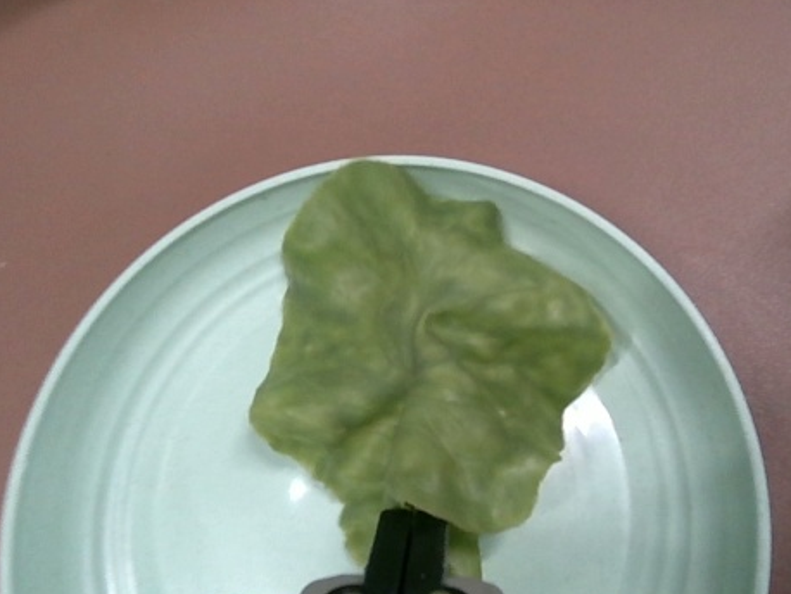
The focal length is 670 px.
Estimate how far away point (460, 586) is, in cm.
13.4
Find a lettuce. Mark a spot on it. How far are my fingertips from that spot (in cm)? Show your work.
Where the fingertips would meet: pixel (412, 571), depth ≈ 16.4 cm
Lettuce: pixel (423, 365), depth ≈ 17.4 cm
Ahead = object depth − fingertip depth = 17.4 − 16.4 = 1.0 cm
Right of the fingertips ≈ 0.2 cm
Down from the fingertips ≈ -5.0 cm
Distance = √(ahead² + right² + down²) = √(1.0² + 0.2² + (-5.0)²) = 5.1 cm
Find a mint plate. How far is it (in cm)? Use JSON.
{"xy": [123, 486], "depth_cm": 18.8}
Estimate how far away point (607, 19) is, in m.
0.257
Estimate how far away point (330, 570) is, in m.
0.183
